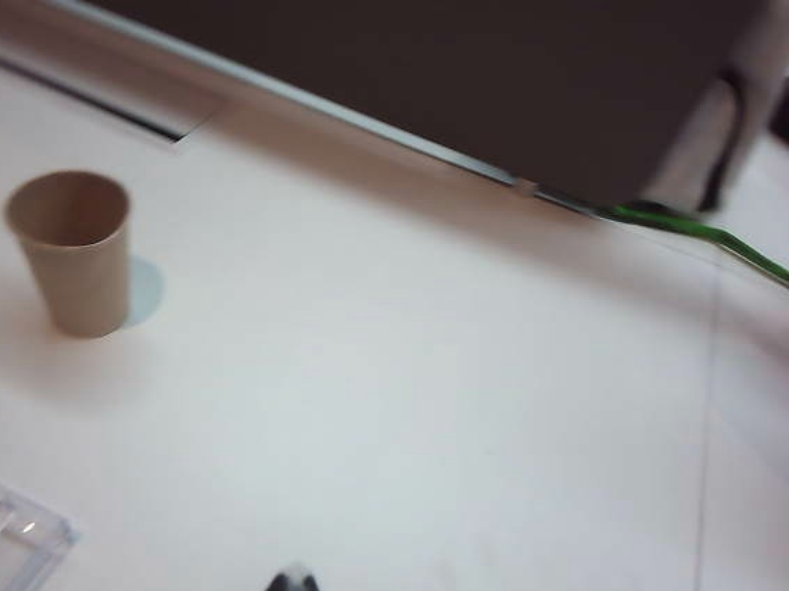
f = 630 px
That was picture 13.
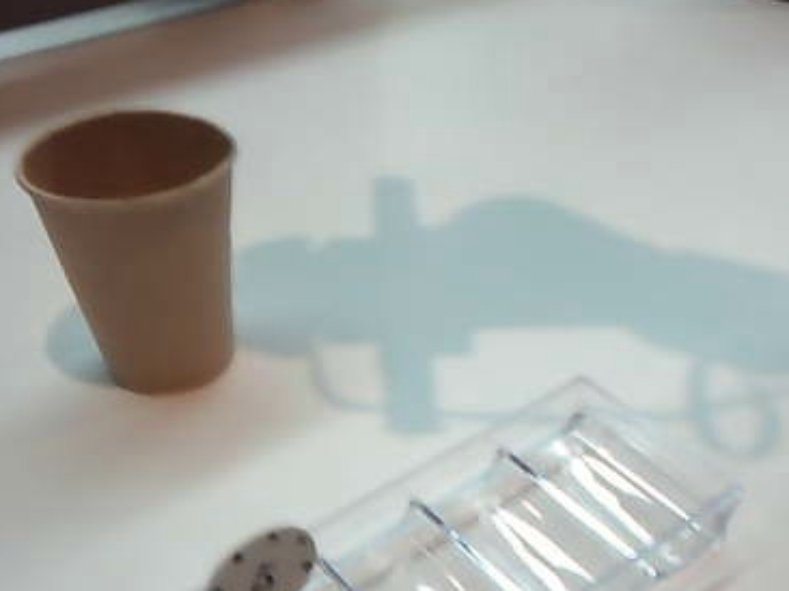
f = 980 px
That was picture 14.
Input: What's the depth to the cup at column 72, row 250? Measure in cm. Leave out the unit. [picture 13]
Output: 36.5
